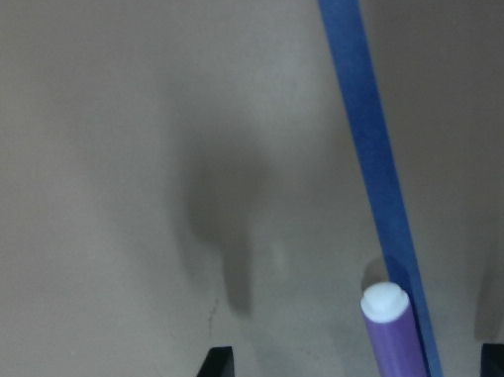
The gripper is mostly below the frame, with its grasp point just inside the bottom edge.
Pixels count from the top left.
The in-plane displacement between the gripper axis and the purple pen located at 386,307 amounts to 0.008 metres to the right and 0.025 metres up.
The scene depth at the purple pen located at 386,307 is 0.142 metres.
